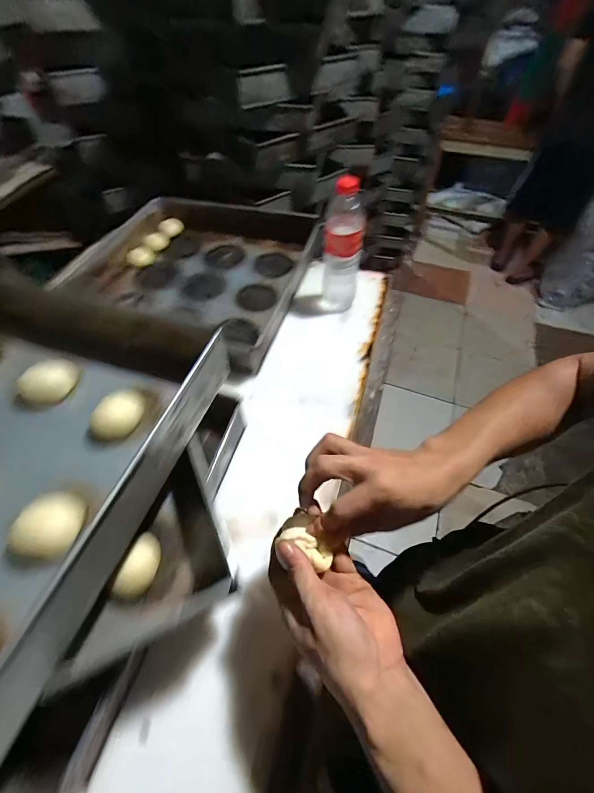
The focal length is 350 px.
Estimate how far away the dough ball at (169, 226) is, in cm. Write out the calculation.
Endpoints: (157, 227), (184, 227)
Physical span ≈ 6.6 cm
Span in pixels = 184 - 157 = 27 px
Depth = focal length · physical span / span in pixels = 350 · 6.6 / 27 = 85.6 cm
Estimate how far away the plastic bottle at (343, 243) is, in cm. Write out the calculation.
Endpoints: (352, 174), (332, 312)
Physical span ≈ 24.4 cm
Span in pixels = √((352 - 332)² + (312 - 174)²) = 139 px
Depth = focal length · physical span / span in pixels = 350 · 24.4 / 139 = 61.4 cm
